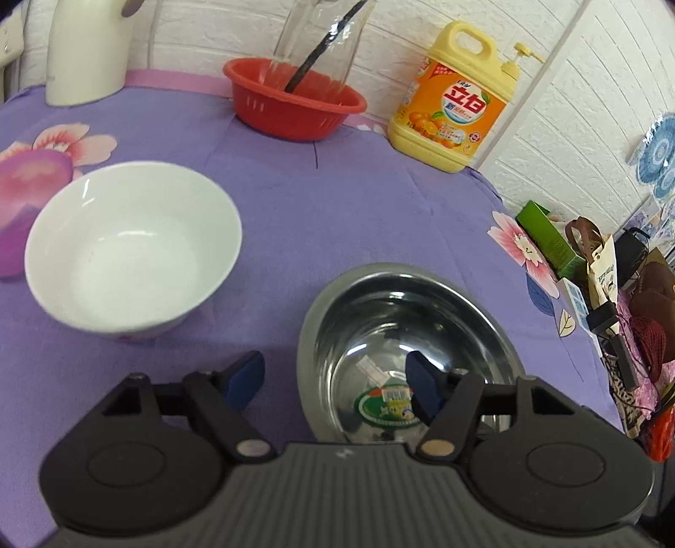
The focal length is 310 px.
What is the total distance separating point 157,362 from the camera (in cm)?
13.7

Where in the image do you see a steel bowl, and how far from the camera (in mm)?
(405,321), 190 mm

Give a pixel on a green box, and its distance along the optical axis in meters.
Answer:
(544, 236), 0.674 meters

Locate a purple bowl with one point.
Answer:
(21,186)

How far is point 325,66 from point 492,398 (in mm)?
371

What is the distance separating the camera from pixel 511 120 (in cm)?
52.3

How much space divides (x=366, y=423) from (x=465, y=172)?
0.511m

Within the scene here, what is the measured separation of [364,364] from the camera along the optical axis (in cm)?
17.9

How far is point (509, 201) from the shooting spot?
2.343 feet

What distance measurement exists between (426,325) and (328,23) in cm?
32.7

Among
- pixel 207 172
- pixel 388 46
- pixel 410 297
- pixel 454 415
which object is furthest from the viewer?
pixel 388 46

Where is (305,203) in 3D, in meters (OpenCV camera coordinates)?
(-0.037, -0.068, 0.269)

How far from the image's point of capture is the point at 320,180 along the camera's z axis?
305 mm

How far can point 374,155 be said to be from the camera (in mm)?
399

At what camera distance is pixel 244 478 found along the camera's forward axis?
0.049 meters

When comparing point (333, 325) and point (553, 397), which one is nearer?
point (553, 397)

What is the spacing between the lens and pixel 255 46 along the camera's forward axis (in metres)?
0.365

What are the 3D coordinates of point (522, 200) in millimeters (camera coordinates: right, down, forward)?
(456, -210, 717)

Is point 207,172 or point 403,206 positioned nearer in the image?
point 207,172

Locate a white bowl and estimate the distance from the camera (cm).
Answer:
(131, 249), 15.3 cm

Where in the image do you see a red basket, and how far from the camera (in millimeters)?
[295,106], 288 millimeters

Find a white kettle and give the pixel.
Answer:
(85, 55)

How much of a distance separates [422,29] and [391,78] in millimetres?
107
